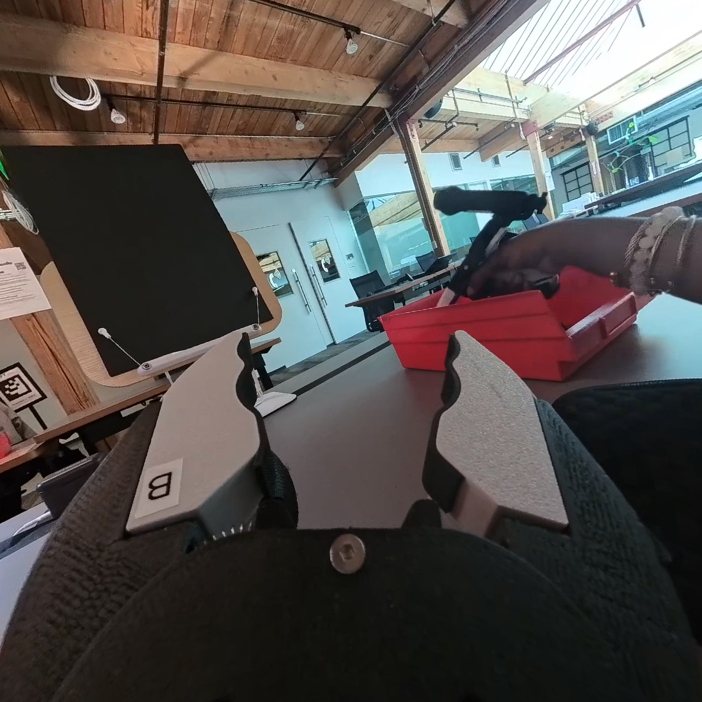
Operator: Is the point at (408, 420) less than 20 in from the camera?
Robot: Yes.
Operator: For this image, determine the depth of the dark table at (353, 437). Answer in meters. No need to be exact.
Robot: Approximately 0.35 m.
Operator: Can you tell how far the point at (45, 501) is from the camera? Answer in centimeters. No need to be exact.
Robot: The camera is 41 cm from the point at (45, 501).
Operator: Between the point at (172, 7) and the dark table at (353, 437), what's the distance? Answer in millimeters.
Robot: Looks like 3807 mm.
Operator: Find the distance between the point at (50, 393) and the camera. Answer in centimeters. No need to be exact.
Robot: I'd say 235 cm.
